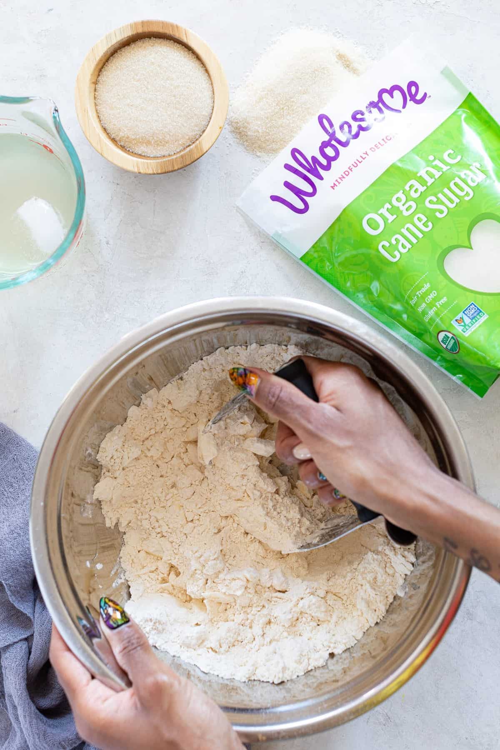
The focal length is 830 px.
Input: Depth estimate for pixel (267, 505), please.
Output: About 55.4 centimeters
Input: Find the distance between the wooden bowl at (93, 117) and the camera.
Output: About 56.0 centimeters
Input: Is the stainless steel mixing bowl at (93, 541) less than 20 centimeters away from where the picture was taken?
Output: No
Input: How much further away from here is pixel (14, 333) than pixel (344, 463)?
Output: About 12.3 centimeters
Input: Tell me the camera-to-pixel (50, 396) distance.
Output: About 60.5 centimeters
